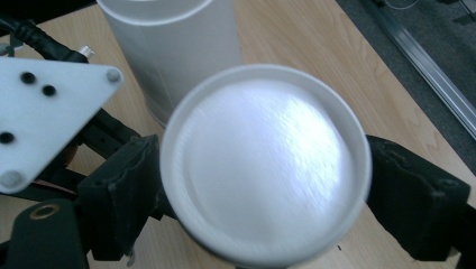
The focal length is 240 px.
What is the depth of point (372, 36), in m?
1.24
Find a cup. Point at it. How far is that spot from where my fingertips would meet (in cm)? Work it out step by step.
Where the fingertips would meet: pixel (256, 152), depth ≈ 11.2 cm
Cup: pixel (266, 160), depth ≈ 9.3 cm
Forward = object depth - fingertip depth = 9.3 - 11.2 = -1.9 cm
Right of the fingertips ≈ 0.2 cm
Down from the fingertips ≈ 0.2 cm
Distance = sqrt(forward^2 + right^2 + down^2) = sqrt((-1.9)^2 + 0.2^2 + 0.2^2) = 1.9 cm
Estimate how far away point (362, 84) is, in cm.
36.0
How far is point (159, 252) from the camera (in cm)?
29.3
